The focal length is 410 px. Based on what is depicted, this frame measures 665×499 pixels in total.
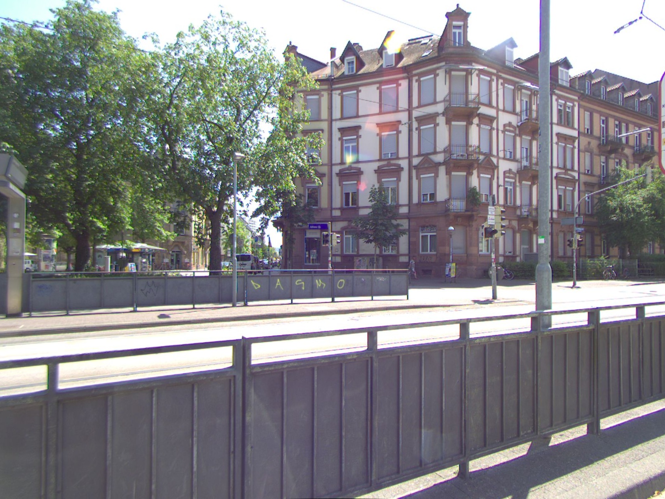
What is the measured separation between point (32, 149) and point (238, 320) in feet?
41.9

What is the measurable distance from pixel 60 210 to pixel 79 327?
48.5ft

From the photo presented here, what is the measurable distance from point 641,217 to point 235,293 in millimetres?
33220

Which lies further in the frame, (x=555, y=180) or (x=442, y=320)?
(x=555, y=180)

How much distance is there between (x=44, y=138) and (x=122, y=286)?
31.9ft

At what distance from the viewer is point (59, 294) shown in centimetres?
968

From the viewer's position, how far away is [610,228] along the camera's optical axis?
3387cm

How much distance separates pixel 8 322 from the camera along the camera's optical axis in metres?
8.05

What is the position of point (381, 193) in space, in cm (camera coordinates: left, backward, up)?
(-347, -2872, 380)

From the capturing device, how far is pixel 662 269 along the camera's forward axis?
112 ft

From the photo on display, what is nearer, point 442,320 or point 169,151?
point 442,320

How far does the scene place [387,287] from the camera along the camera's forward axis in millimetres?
13934

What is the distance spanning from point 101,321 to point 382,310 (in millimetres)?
6698

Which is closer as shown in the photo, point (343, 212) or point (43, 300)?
point (43, 300)

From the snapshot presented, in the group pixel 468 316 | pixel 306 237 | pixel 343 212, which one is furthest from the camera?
pixel 306 237

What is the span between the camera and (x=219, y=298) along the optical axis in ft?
37.3

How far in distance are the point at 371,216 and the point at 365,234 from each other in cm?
130

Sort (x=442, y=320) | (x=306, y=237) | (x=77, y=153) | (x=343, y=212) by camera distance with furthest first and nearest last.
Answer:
(x=306, y=237), (x=343, y=212), (x=77, y=153), (x=442, y=320)

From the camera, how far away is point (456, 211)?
29.9 metres

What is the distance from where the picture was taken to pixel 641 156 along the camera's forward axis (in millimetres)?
41928

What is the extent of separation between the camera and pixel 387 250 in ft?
107

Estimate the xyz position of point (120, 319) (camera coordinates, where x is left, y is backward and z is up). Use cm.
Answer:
(444, -867, -140)

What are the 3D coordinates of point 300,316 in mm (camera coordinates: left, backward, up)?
(790, -10069, -1578)
